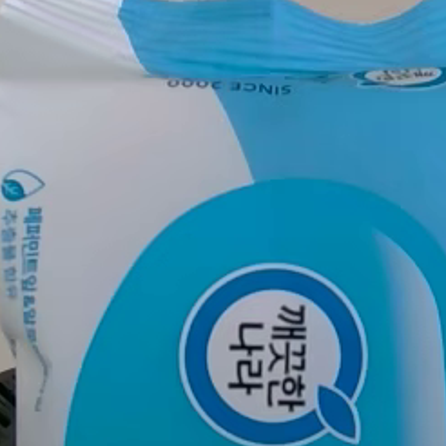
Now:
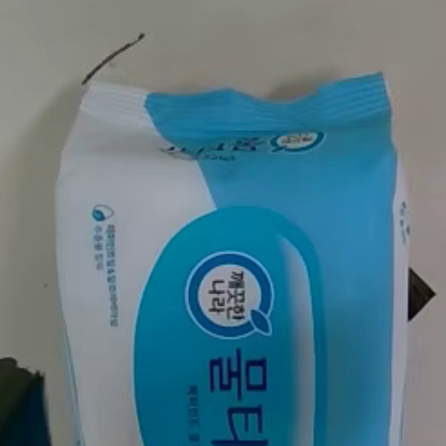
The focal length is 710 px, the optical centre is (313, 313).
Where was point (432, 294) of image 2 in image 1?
out of view
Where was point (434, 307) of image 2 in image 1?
out of view
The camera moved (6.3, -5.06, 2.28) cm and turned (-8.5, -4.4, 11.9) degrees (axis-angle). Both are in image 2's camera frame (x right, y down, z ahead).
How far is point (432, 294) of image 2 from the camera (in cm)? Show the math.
In image 1: out of view, so can't triangulate
Depth by eye ≈ 20.7 cm
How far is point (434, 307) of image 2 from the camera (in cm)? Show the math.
In image 1: out of view, so can't triangulate
Depth by eye ≈ 20.8 cm
